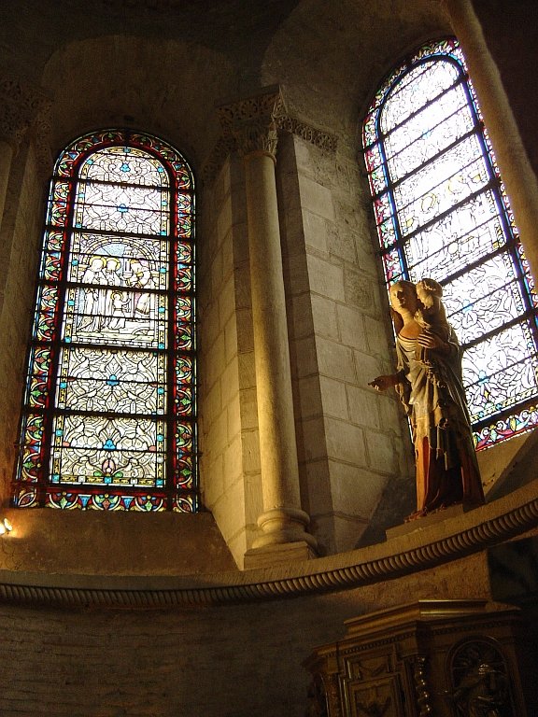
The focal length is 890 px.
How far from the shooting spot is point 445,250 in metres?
7.83

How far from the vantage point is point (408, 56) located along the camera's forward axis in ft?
30.6

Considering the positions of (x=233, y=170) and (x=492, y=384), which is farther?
(x=233, y=170)

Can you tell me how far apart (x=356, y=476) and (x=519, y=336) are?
5.50ft

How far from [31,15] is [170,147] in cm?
195

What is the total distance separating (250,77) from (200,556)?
4852 millimetres

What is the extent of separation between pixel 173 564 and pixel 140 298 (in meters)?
2.79

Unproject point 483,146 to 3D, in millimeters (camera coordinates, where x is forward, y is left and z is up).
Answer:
(8016, -1941, 1924)

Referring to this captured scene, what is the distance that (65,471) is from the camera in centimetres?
720

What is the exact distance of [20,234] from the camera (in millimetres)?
8070

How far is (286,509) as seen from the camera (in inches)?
249

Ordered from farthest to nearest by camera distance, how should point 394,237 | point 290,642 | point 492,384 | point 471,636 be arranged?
point 394,237, point 492,384, point 290,642, point 471,636

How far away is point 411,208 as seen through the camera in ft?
27.6

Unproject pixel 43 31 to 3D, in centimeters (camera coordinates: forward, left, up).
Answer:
(892, 227, 330)

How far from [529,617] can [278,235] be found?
4.31m

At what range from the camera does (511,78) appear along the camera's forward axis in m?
5.94

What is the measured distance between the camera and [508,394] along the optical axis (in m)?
6.73

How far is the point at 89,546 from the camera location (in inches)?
260

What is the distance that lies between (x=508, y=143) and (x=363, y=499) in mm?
2756

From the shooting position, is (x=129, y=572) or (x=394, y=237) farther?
(x=394, y=237)

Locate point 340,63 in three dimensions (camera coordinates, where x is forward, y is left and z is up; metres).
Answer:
(9.37, -0.76, 3.13)

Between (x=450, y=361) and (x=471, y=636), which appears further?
(x=450, y=361)

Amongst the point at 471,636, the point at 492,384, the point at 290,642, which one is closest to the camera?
the point at 471,636
